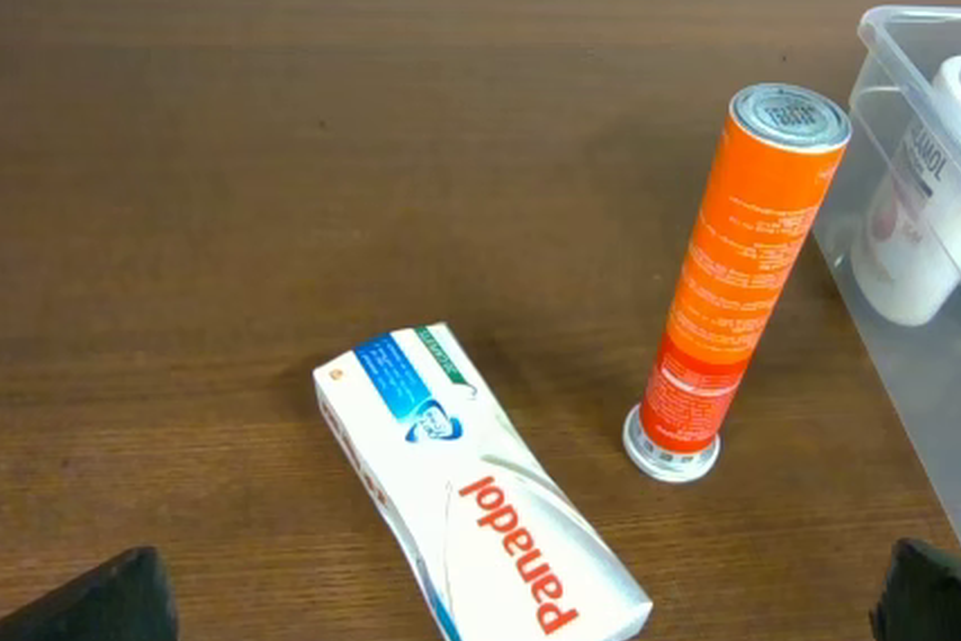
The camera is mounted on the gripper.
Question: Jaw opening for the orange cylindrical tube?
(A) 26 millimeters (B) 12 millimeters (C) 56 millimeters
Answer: A

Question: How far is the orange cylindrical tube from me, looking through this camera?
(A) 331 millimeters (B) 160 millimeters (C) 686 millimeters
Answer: B

